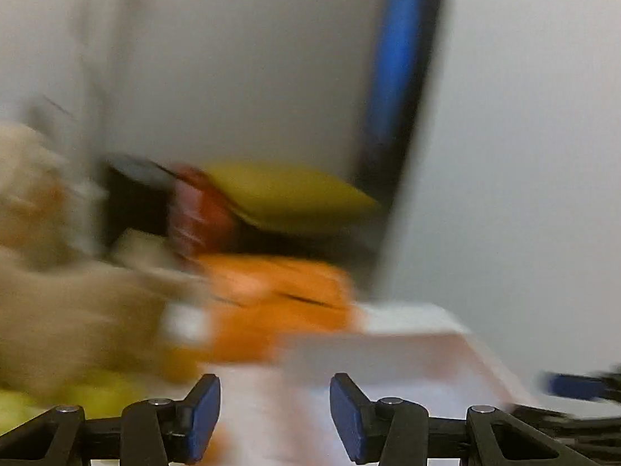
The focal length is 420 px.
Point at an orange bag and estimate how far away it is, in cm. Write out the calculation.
Location: (262, 297)
Edge pixels: (210, 308), (353, 305)
Span in pixels = √((353 - 210)² + (308 - 305)²) = 143 px
Actual span ≈ 14.1 cm
Depth = focal length · actual span / span in pixels = 420 · 14.1 / 143 = 41.4 cm
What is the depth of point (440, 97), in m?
0.849
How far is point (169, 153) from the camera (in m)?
1.728
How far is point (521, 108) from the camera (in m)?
0.628
